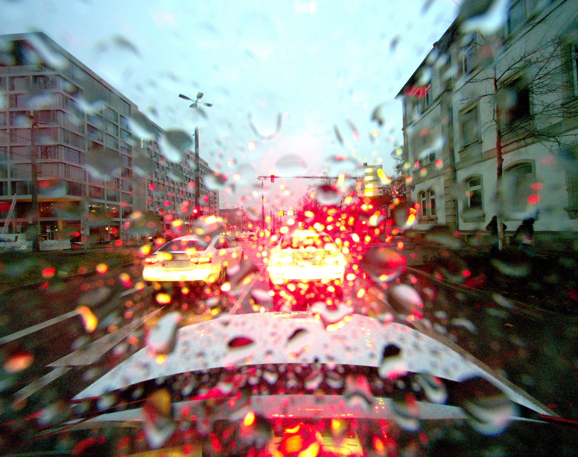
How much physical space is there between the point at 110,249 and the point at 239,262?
66.3 ft

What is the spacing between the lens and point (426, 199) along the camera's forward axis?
1575 cm

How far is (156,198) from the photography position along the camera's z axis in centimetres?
6366

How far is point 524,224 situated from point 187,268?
34.5ft

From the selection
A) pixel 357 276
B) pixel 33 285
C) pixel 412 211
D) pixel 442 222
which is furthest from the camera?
pixel 412 211

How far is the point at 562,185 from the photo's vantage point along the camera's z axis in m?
8.00

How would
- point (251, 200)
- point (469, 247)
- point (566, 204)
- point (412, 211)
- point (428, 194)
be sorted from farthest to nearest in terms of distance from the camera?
1. point (251, 200)
2. point (412, 211)
3. point (428, 194)
4. point (469, 247)
5. point (566, 204)

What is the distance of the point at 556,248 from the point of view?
821cm

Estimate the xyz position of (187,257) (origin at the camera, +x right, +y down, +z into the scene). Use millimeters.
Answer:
(-2365, 657, 5257)

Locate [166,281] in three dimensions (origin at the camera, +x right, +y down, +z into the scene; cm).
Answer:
(-275, 116, 506)

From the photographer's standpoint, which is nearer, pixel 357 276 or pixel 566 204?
pixel 357 276

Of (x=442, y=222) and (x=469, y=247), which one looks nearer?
(x=469, y=247)

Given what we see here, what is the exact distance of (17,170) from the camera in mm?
40061

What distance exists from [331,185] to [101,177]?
54.3m

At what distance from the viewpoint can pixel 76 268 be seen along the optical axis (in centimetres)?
934

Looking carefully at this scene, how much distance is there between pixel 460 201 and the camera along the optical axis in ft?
42.2

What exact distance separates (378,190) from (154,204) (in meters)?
64.5

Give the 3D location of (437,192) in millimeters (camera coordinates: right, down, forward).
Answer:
(9648, -2288, 14635)

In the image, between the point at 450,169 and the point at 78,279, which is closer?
the point at 78,279

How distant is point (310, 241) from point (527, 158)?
10571 millimetres

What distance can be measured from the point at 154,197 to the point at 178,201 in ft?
41.2

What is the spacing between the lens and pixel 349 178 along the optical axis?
16.4m

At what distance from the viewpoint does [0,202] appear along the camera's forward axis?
42.2 metres
